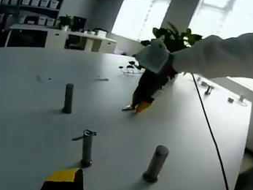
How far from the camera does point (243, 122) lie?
0.63 meters

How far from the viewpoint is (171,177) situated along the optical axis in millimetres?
238

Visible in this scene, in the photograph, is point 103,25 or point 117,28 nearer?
point 117,28

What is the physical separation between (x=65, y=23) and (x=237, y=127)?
332.4 centimetres

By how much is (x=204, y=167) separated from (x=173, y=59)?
0.27 meters

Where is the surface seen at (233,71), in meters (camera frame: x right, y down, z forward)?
(0.232, -0.056, 0.279)

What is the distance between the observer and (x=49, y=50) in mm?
869

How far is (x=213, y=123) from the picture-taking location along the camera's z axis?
513 mm

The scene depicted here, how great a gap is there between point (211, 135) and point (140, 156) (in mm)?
278

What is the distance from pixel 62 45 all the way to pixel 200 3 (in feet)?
8.68

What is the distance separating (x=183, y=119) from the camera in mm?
481

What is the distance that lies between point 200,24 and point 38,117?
2774 millimetres

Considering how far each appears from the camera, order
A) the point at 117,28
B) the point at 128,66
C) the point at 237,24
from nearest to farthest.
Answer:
1. the point at 128,66
2. the point at 237,24
3. the point at 117,28

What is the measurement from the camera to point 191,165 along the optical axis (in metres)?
0.28

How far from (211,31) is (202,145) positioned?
8.098 feet

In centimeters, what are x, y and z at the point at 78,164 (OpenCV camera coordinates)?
(-8.4, 10.7, 22.6)

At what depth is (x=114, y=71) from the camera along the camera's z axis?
0.81m

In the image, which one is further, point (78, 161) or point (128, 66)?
point (128, 66)

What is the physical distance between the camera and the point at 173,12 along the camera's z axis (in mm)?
2648

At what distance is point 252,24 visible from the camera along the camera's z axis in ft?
5.26

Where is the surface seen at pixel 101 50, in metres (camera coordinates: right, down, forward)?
(-0.563, -0.932, 3.206)

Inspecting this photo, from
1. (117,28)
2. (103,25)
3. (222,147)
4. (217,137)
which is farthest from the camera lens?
(103,25)

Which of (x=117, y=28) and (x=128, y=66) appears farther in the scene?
(x=117, y=28)
